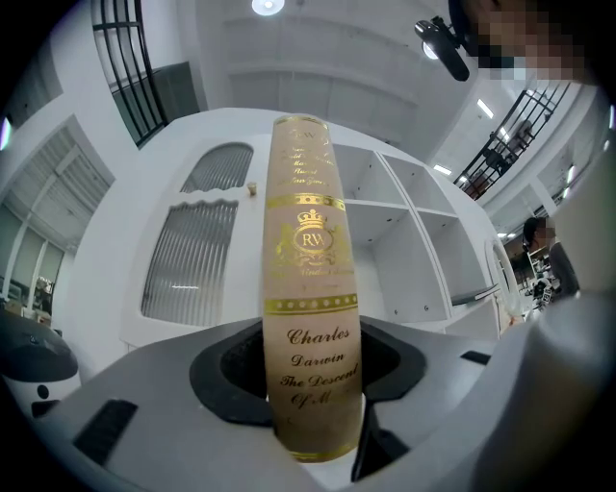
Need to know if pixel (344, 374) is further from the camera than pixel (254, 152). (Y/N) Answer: N
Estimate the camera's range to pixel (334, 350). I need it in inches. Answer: approximately 2.6 inches
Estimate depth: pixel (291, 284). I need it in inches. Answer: approximately 2.8 inches
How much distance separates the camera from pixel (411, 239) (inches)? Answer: approximately 14.2 inches
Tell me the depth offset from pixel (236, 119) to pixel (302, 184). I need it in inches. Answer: approximately -41.5 inches
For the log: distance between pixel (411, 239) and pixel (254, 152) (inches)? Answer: approximately 20.5 inches
